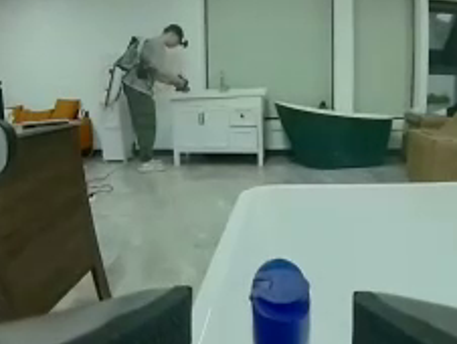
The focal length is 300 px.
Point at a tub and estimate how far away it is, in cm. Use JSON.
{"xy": [322, 138], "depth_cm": 304.2}
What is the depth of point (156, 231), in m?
1.869
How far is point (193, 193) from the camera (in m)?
2.522
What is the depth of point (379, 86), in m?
3.625
